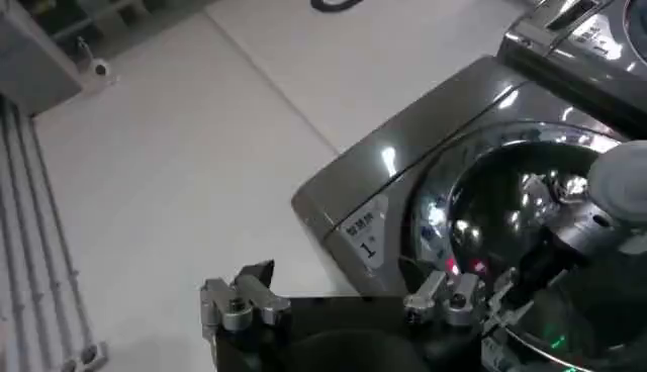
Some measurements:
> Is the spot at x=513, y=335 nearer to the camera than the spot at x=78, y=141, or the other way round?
The spot at x=513, y=335
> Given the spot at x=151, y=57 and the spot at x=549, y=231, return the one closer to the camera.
The spot at x=549, y=231
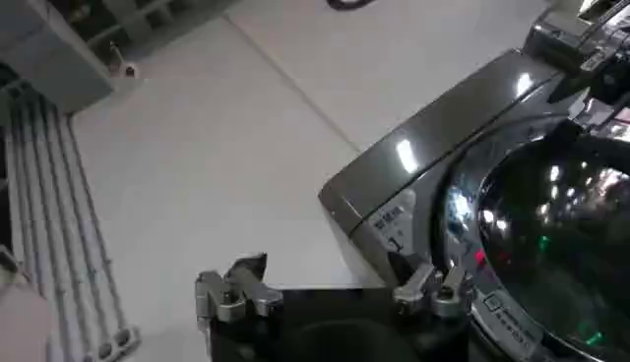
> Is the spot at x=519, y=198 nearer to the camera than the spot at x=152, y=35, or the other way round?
The spot at x=519, y=198
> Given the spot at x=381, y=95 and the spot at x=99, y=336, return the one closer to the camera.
The spot at x=99, y=336
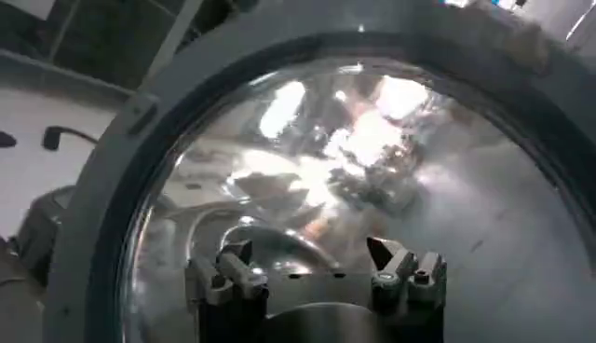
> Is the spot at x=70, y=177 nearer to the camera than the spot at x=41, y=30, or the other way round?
The spot at x=70, y=177
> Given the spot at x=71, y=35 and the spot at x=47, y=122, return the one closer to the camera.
The spot at x=47, y=122
